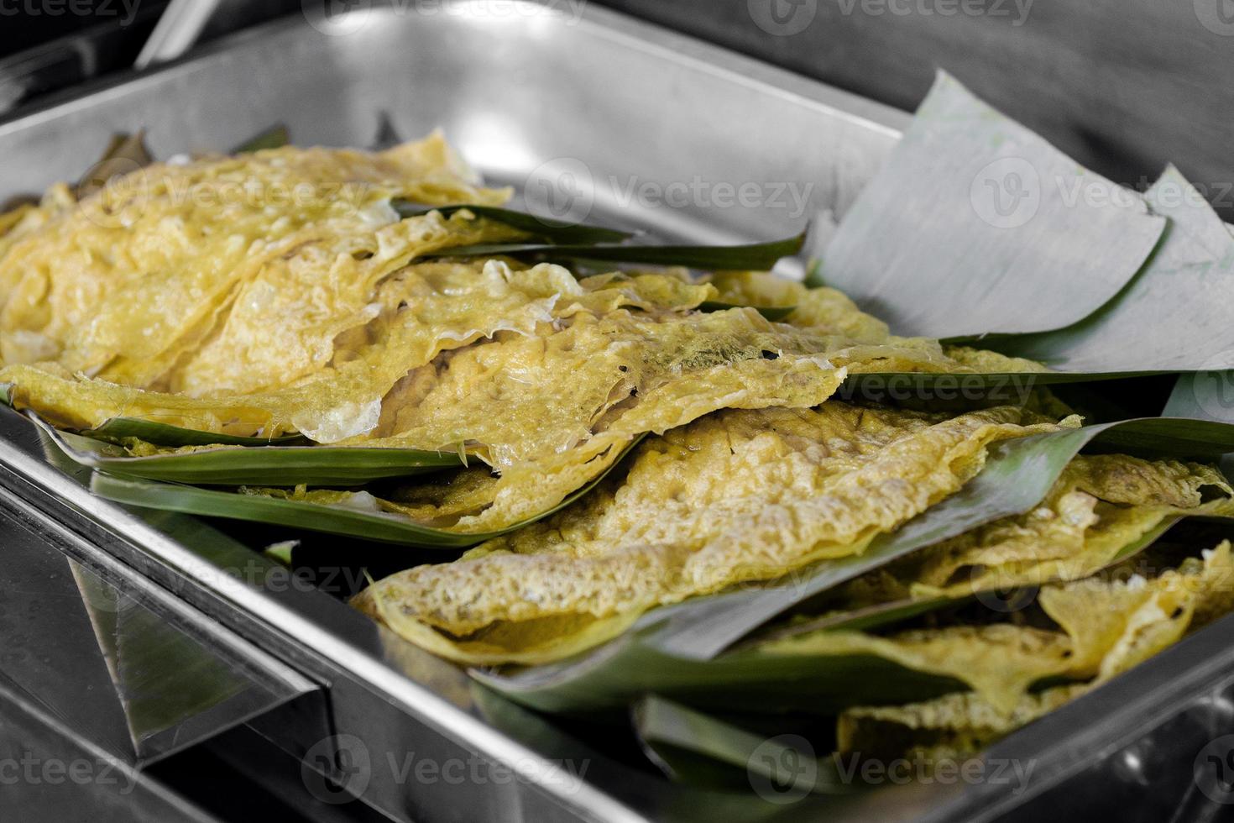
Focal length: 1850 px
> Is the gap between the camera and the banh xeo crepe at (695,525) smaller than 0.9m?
yes
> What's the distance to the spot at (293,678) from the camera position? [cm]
The z-distance from the camera to the spot at (293,678) is 54.1cm.
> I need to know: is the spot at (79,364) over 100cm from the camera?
no
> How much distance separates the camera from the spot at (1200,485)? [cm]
The depth of the spot at (1200,485) is 58.0cm.
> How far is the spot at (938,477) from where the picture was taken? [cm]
The camera sees the spot at (938,477) at a depth of 54.6cm.
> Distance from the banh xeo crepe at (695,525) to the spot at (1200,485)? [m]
The Euclidean distance from the spot at (1200,485) to the banh xeo crepe at (695,525) measures 0.161m.
